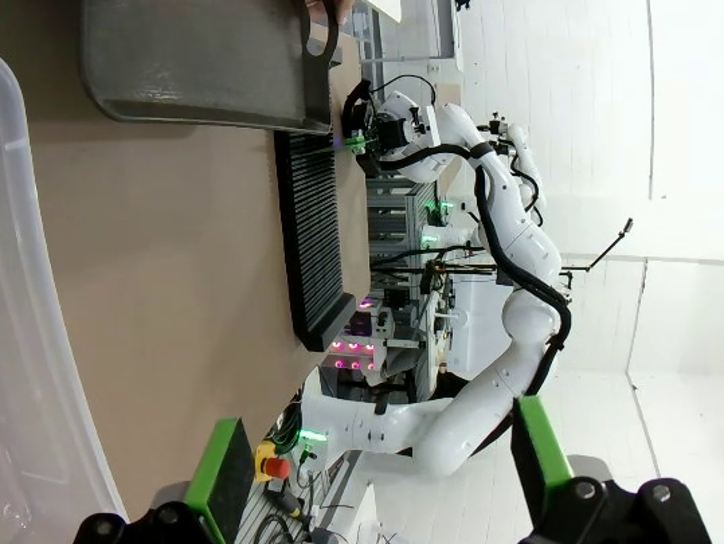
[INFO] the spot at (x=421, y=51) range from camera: 3.72 m
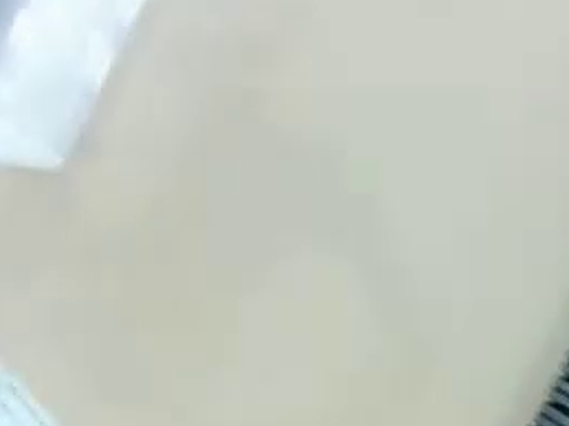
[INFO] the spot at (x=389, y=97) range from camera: 0.53 m
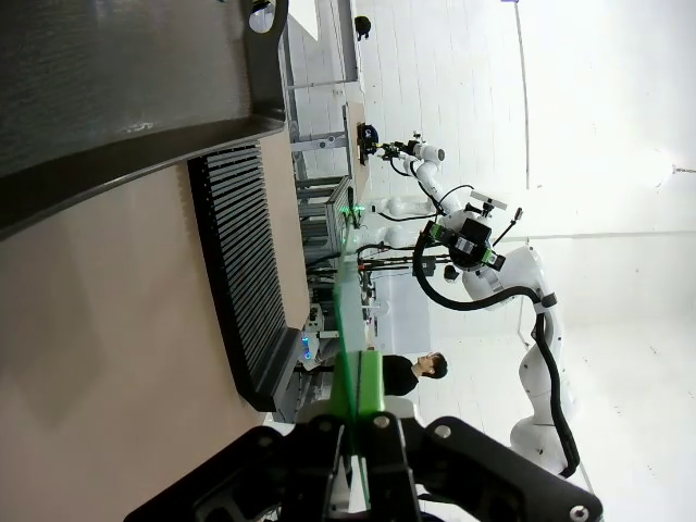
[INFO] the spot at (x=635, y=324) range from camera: 4.54 m
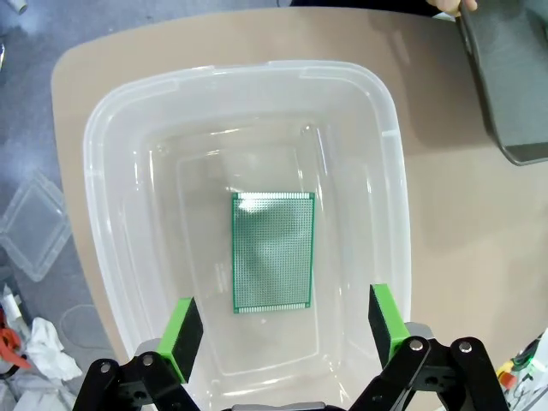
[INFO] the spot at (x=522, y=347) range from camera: 0.44 m
